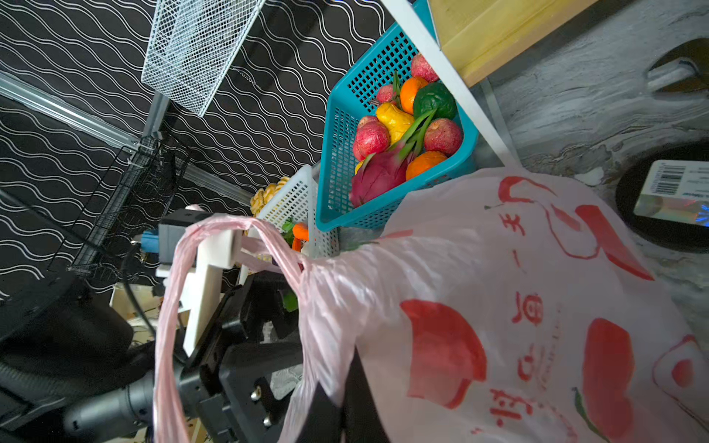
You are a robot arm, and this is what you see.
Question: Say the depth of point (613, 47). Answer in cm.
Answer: I'd estimate 27.8 cm.

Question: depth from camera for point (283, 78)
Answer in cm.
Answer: The camera is 57.4 cm from point (283, 78).

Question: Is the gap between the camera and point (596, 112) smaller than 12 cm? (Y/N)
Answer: N

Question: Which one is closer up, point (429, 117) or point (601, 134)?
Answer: It's point (601, 134).

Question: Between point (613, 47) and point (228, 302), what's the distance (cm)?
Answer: About 47.2 cm, straight-line.

